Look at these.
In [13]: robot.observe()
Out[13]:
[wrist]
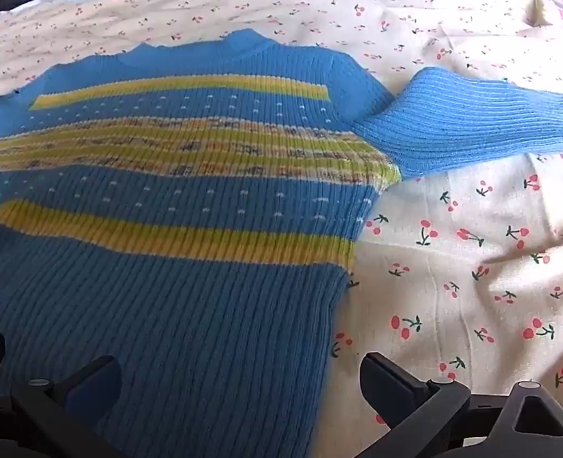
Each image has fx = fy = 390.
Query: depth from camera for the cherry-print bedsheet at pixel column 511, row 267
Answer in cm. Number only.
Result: 20.1
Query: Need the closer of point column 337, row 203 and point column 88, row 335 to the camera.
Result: point column 88, row 335
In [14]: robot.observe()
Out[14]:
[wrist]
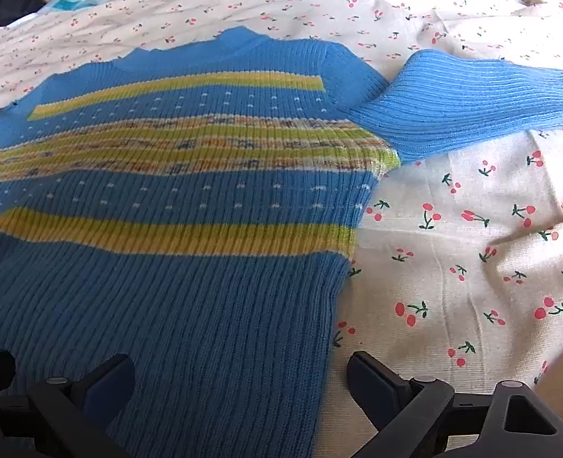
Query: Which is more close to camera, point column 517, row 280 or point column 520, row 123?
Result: point column 517, row 280
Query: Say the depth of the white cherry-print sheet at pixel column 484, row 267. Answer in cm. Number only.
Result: 19.4
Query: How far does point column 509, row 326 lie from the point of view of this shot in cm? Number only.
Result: 16.7
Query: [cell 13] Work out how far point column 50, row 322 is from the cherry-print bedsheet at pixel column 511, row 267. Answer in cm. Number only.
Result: 25.5
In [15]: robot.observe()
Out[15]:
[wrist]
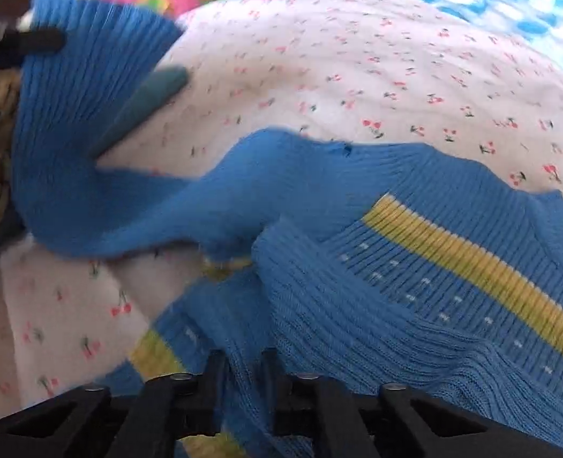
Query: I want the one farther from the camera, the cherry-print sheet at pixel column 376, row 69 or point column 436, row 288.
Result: cherry-print sheet at pixel column 376, row 69
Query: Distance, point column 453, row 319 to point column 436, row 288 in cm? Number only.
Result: 2.0
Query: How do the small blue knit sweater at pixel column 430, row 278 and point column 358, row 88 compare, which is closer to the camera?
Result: small blue knit sweater at pixel column 430, row 278
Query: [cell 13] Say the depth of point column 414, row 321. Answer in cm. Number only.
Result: 18.7
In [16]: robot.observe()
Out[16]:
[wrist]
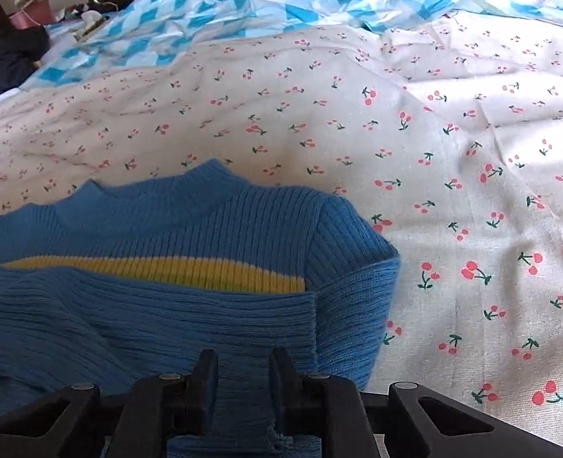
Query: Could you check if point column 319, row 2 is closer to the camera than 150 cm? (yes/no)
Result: Yes
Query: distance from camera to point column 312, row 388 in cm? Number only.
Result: 9.1
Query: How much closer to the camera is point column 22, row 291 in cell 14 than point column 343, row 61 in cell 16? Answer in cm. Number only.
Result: 16.9
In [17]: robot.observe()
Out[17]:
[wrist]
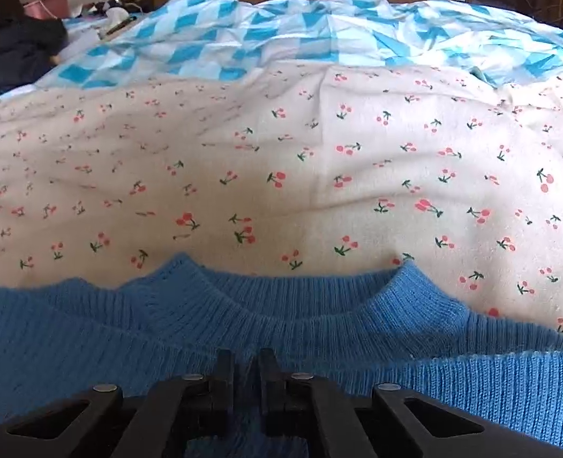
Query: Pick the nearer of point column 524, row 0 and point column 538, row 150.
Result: point column 538, row 150
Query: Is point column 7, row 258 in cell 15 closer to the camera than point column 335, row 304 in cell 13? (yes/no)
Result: No
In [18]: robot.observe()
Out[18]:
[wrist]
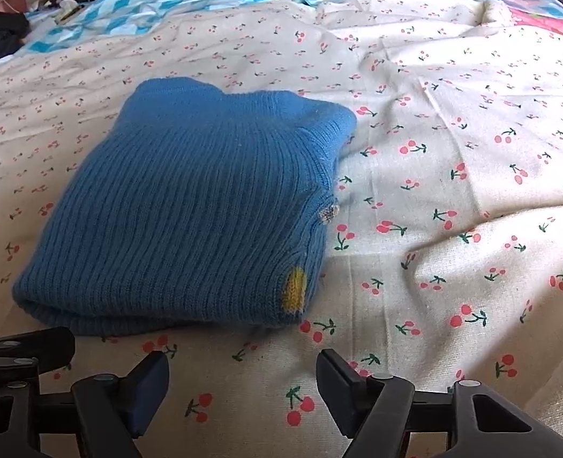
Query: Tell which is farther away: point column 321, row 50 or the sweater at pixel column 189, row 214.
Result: point column 321, row 50
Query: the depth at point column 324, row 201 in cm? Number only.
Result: 19.5
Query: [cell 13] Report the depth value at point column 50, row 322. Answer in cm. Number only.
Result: 18.0
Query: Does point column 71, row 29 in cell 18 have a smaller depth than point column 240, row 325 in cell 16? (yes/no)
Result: No
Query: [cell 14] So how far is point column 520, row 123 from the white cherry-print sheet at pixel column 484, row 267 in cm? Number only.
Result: 11.5
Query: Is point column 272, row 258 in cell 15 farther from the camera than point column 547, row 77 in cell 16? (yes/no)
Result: No
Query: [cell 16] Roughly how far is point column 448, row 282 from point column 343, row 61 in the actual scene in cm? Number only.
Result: 24.6
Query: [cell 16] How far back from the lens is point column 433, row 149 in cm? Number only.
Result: 28.6
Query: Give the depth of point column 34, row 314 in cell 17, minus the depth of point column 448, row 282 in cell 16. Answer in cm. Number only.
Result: -3.1
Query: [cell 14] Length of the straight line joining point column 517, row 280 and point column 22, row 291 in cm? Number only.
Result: 27.3
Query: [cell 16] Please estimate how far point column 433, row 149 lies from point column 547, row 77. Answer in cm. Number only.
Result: 19.3
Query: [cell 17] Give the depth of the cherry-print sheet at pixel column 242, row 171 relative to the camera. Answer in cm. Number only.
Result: 28.6
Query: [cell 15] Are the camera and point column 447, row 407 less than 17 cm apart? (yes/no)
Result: Yes
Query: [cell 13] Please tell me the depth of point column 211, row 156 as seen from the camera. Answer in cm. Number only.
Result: 26.1
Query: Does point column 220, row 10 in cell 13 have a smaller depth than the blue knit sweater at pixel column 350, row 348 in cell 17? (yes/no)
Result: No
